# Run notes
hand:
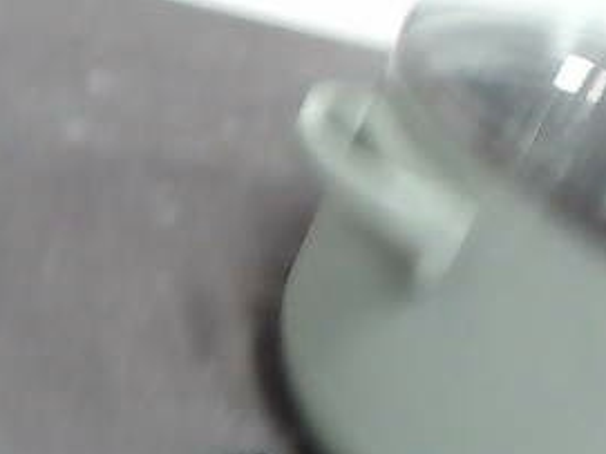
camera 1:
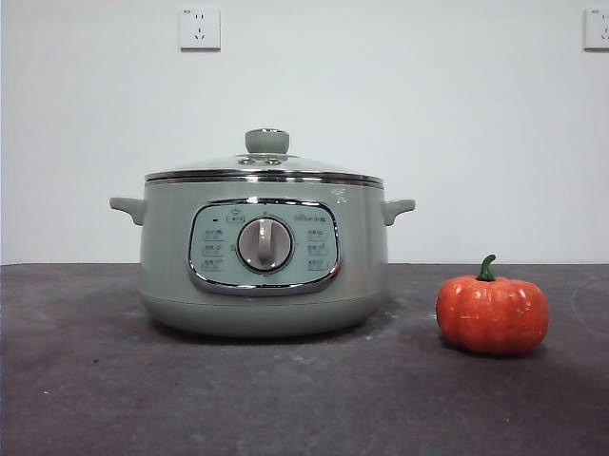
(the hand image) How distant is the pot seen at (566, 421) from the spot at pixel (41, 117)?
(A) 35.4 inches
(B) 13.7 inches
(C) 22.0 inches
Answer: B
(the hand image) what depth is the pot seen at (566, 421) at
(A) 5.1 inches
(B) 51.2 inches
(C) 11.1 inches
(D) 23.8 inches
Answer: C
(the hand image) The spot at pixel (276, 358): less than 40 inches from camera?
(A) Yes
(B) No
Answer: A
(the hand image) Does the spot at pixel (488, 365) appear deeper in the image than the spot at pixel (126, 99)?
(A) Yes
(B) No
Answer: B
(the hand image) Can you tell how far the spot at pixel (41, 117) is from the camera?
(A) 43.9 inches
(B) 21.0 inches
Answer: B
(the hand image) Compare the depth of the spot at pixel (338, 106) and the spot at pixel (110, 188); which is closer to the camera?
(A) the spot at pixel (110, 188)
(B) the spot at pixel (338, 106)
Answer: B
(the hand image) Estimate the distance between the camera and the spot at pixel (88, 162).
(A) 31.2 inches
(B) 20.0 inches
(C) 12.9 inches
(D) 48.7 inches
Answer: B
